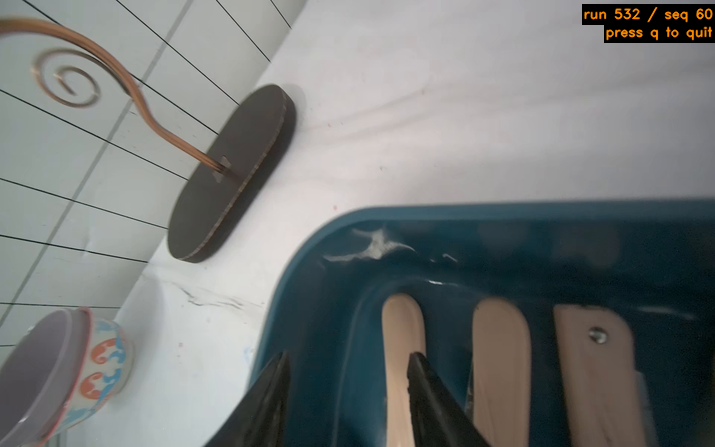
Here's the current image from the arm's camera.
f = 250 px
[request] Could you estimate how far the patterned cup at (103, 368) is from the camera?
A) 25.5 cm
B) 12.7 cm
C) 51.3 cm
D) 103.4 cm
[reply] A
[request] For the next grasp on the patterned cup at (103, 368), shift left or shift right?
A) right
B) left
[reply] B
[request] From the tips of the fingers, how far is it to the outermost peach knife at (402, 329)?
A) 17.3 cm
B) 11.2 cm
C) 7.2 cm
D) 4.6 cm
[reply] D
